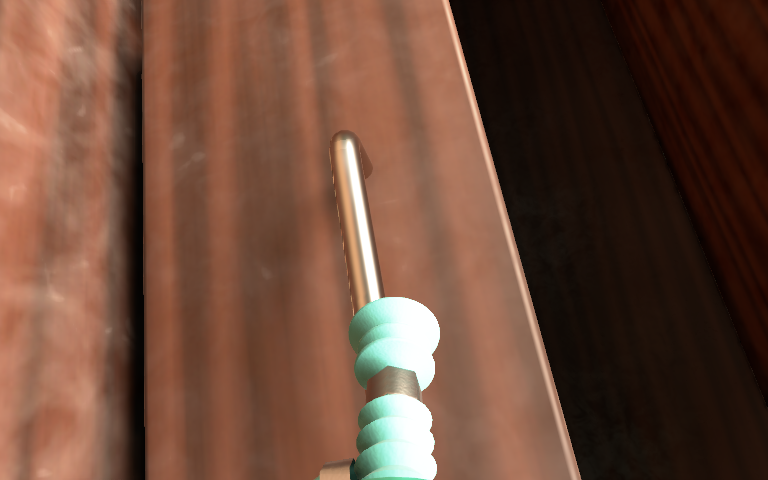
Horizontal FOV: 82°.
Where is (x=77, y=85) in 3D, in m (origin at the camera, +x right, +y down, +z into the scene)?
(-0.229, -0.116, 0.334)

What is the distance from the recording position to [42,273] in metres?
0.271

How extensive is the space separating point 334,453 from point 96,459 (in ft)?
0.521

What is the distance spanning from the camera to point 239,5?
343mm

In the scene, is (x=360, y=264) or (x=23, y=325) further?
(x=23, y=325)

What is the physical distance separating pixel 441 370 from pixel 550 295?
2.459ft

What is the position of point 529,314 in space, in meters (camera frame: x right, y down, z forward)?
(0.079, 0.040, 0.243)

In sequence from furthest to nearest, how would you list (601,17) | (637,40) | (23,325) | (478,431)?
(601,17) → (637,40) → (23,325) → (478,431)

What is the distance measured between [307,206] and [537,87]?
36.87 inches

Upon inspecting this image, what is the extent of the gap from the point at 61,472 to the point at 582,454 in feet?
2.779

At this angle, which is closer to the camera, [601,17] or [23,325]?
[23,325]

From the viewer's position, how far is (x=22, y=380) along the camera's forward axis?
0.801 feet

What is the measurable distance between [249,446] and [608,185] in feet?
3.063

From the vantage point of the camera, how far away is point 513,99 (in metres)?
1.058

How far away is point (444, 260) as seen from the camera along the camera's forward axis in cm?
25.9

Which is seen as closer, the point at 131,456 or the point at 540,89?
the point at 131,456

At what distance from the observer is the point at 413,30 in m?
0.307

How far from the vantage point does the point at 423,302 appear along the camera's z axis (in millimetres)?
255

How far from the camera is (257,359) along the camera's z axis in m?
0.264

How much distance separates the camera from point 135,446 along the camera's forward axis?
312 mm

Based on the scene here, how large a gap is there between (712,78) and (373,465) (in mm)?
931

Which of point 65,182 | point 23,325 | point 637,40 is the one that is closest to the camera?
point 23,325

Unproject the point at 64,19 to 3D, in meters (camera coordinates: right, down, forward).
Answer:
(-0.240, -0.166, 0.336)
